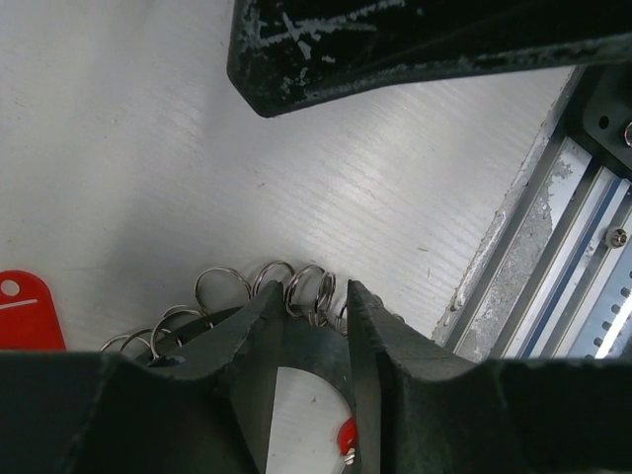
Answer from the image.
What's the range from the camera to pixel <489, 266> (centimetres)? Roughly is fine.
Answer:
around 19 centimetres
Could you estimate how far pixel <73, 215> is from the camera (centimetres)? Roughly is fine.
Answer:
around 13 centimetres
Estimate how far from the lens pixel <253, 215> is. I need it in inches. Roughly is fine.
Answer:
around 6 inches
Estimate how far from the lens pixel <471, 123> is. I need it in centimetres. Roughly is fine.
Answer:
around 17 centimetres
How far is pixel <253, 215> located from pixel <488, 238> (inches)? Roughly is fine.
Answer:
around 5 inches
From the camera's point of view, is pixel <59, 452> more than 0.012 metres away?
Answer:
yes
